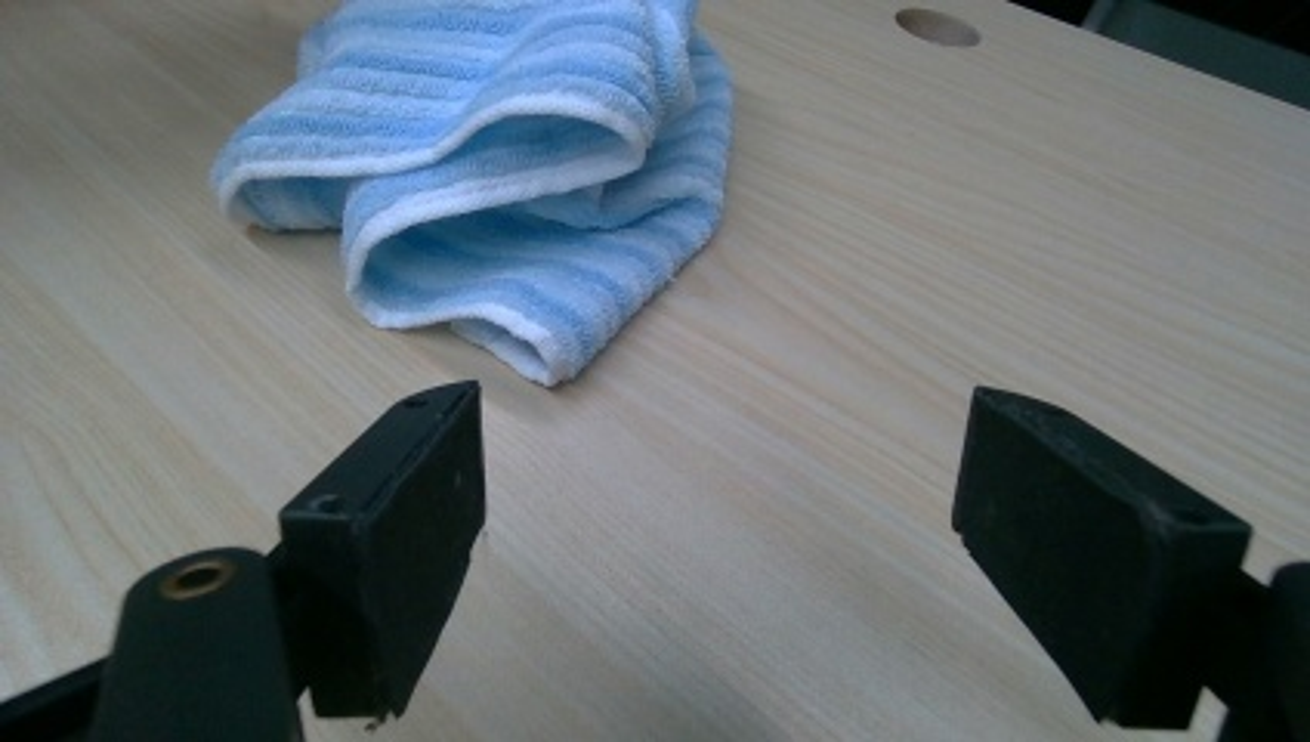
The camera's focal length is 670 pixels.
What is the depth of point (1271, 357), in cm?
23.6
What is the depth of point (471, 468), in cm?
9.4
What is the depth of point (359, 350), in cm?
18.5
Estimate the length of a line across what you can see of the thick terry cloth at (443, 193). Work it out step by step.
True size ≈ 15.3 cm
Endpoints: (217, 193), (721, 193)
Size in the image = 721 - 217 = 504 px
